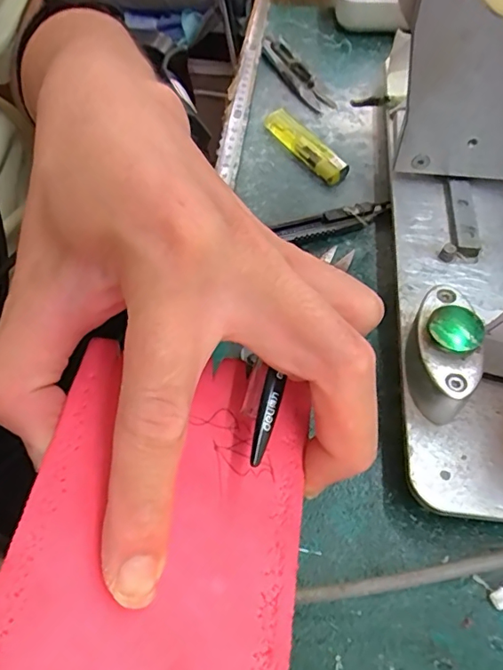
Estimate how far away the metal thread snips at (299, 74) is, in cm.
40.9
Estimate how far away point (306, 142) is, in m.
0.352
